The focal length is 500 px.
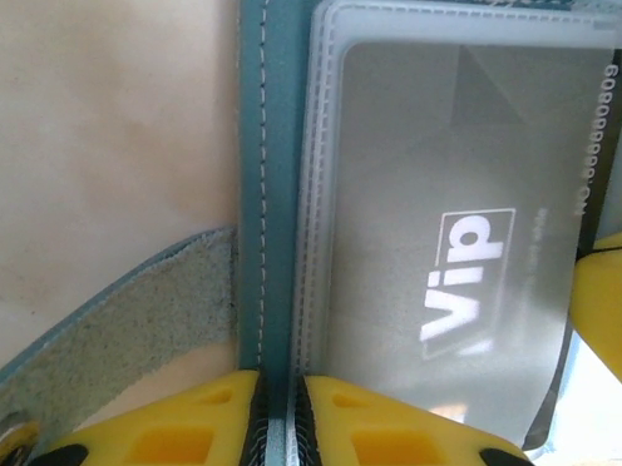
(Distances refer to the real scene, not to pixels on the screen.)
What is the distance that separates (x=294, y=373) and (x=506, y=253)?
0.152 feet

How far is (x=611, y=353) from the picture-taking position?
0.321 ft

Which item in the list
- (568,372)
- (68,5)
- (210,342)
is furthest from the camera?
(568,372)

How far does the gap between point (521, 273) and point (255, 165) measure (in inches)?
2.28

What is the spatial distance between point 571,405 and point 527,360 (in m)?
0.024

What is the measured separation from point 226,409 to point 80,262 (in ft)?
0.109

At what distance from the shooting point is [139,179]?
7.7cm

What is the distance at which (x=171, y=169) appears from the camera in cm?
7.8

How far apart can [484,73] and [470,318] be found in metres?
0.047

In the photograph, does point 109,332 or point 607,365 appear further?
point 607,365

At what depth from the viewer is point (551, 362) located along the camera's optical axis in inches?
4.40

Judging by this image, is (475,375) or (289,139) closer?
(289,139)

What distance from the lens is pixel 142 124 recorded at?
75 mm

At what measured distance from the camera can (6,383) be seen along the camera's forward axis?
0.051 meters

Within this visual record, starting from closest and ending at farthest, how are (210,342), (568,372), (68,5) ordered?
(68,5) < (210,342) < (568,372)

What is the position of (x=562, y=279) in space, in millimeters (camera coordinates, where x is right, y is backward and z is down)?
(51, -104, 10)

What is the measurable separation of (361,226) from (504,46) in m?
0.037

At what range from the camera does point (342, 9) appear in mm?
71

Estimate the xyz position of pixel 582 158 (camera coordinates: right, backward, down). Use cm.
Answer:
(5.0, -9.4, -1.4)

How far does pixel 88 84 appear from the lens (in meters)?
0.070

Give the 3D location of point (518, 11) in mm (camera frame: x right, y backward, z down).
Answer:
(33, -79, -35)

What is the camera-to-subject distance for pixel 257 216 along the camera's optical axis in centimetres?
8.0
